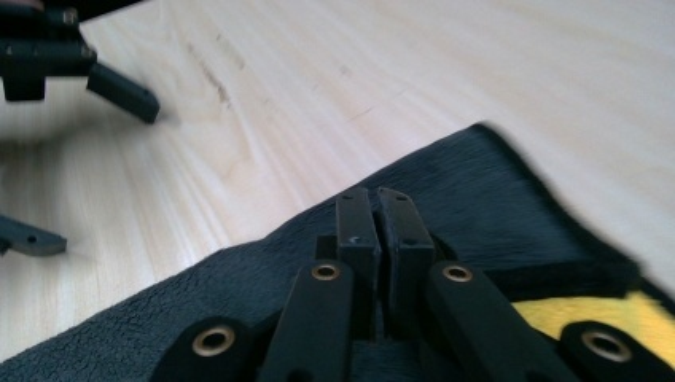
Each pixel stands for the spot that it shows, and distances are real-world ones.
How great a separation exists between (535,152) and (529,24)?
0.416ft

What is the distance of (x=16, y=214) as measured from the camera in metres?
0.196

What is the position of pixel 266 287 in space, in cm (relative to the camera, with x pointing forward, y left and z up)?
(13.8, 2.8, -3.8)

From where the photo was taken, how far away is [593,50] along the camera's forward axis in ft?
0.740

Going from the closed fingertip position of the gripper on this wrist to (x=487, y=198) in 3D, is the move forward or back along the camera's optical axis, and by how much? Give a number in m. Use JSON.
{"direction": "forward", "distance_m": 0.041}

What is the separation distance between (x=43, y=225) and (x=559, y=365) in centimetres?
23.9

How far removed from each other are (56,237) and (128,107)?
9.3 centimetres

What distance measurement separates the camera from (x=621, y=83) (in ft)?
0.674

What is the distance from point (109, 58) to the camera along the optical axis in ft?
0.930

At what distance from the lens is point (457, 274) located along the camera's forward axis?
0.237ft

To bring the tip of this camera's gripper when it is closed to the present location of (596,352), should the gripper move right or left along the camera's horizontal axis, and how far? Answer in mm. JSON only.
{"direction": "right", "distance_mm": 31}

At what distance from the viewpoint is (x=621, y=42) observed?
0.228 meters

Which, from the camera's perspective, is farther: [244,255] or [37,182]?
[37,182]

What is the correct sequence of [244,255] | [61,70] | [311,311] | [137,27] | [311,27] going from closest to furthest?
1. [311,311]
2. [244,255]
3. [61,70]
4. [311,27]
5. [137,27]

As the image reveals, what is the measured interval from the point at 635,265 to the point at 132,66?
339mm

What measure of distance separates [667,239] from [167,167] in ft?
0.823

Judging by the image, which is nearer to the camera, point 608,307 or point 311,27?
point 608,307

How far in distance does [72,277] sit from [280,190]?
110 mm

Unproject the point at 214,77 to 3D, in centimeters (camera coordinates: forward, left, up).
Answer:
(25.2, 8.9, 8.4)

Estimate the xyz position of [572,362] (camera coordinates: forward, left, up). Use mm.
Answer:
(53, -37, -26)

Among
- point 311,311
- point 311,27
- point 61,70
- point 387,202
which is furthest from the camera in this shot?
point 311,27

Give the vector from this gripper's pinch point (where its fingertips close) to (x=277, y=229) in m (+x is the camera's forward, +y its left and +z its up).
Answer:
(0.047, 0.036, -0.009)

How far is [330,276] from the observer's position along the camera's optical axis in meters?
0.071

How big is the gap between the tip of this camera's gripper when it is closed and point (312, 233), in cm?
4.8

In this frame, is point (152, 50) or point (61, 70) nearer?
point (61, 70)

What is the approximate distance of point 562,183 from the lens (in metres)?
0.169

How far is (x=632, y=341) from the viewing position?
0.180ft
